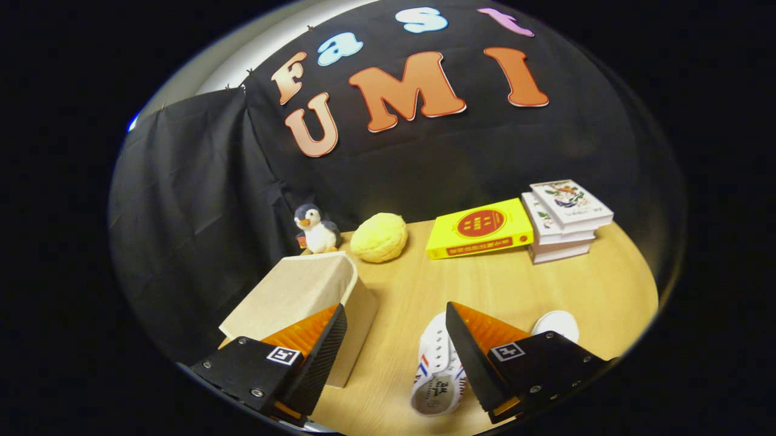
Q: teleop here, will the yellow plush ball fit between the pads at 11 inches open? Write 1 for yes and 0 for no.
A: 1
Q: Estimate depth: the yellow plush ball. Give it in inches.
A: Around 20.2 inches.
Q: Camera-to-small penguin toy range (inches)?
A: Around 26.3 inches.
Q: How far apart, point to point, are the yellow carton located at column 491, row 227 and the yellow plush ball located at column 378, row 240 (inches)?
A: Around 11.3 inches.
